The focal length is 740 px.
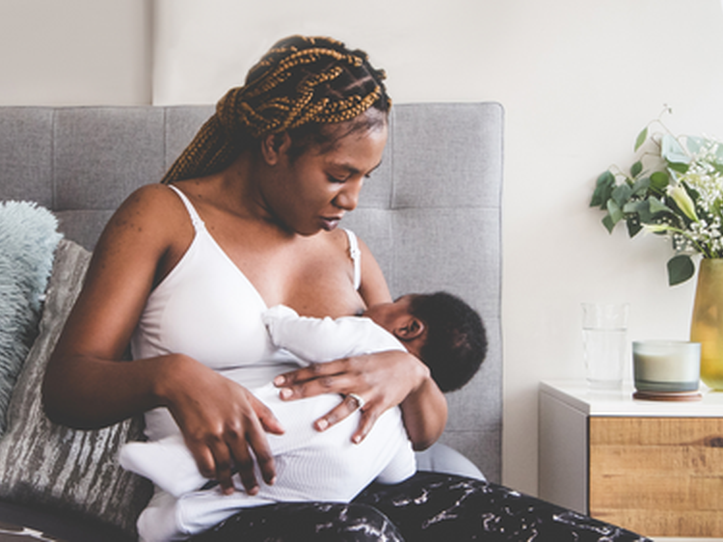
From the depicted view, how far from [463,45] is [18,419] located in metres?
1.38

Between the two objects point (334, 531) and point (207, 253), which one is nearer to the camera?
point (334, 531)

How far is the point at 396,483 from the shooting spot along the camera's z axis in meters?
1.11

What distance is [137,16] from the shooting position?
1884mm

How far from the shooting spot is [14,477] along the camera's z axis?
3.89 ft

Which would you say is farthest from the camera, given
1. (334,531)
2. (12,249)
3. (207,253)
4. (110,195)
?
(110,195)

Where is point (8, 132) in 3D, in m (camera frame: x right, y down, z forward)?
(-0.85, -0.33, 1.70)

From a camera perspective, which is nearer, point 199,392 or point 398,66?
point 199,392

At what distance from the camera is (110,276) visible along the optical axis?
3.24 feet

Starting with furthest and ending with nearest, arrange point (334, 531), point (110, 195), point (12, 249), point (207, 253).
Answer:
point (110, 195)
point (12, 249)
point (207, 253)
point (334, 531)

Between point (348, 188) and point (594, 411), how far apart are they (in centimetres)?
76

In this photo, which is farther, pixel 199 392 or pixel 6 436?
pixel 6 436

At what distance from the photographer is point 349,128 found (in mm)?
1094

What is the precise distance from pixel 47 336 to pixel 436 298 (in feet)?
2.34

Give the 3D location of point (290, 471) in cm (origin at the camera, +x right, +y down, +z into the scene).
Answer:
(-9, 25, 90)

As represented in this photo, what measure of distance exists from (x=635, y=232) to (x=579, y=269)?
158 millimetres

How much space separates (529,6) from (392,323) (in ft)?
3.77

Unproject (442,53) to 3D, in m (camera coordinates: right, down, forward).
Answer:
(0.20, -0.56, 1.92)

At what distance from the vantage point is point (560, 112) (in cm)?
193

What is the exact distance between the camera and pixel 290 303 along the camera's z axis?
46.3 inches

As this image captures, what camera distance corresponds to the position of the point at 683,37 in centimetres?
195

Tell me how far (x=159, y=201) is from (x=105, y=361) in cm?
27

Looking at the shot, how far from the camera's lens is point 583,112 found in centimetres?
194
